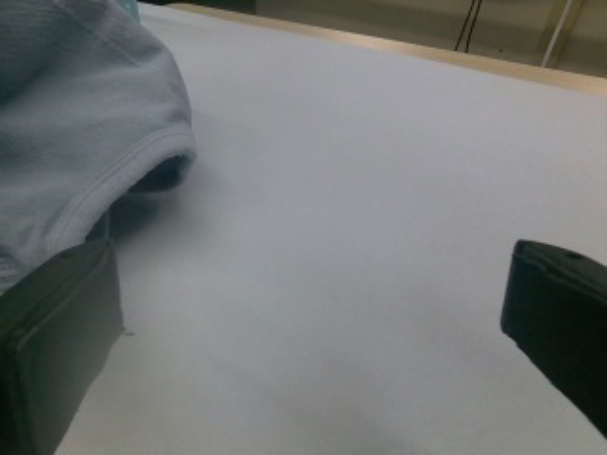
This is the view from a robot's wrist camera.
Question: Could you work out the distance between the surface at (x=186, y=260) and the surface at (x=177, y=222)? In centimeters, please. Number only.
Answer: 2.8

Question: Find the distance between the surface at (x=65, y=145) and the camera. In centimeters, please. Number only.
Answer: 17.6

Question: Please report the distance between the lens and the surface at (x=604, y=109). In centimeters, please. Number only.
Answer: 31.1

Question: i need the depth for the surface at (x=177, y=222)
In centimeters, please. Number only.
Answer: 20.7

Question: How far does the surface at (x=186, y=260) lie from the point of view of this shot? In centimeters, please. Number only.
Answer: 18.8

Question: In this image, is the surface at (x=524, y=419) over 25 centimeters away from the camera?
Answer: no

